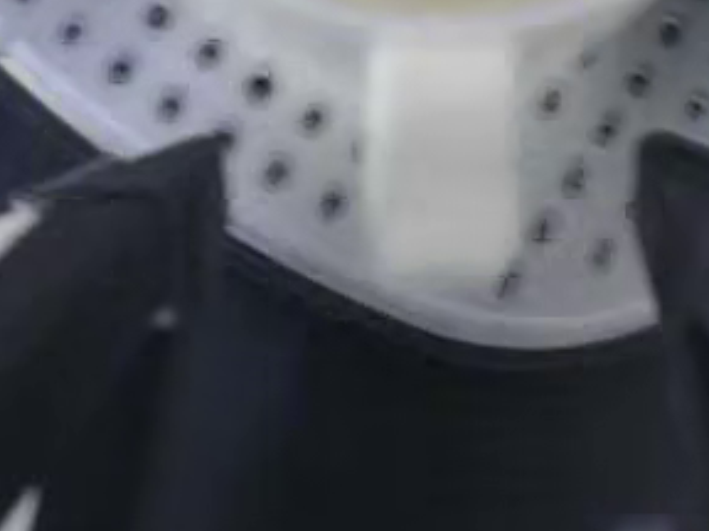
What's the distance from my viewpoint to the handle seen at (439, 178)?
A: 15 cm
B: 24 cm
A

